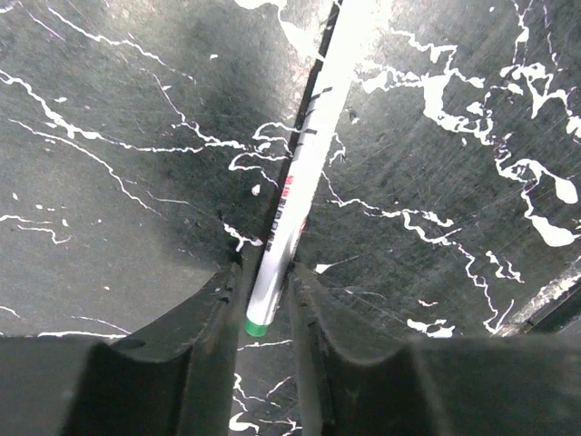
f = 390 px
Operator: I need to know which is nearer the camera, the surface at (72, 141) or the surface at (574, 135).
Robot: surface at (72, 141)
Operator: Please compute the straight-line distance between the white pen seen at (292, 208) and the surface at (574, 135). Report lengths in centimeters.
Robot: 10.6
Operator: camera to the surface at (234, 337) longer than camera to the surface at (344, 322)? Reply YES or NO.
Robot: YES
